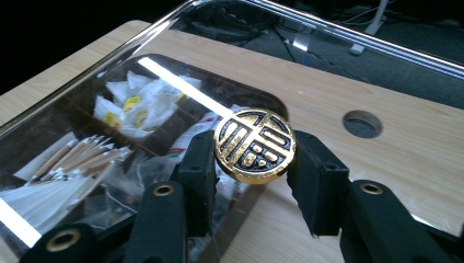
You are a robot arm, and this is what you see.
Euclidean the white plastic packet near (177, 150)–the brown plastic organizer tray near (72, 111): 15.7 centimeters
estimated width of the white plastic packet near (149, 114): 5.6 centimeters
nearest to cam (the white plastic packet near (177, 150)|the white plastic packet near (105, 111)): the white plastic packet near (177, 150)
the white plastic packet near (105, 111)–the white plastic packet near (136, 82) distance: 6.2 centimeters
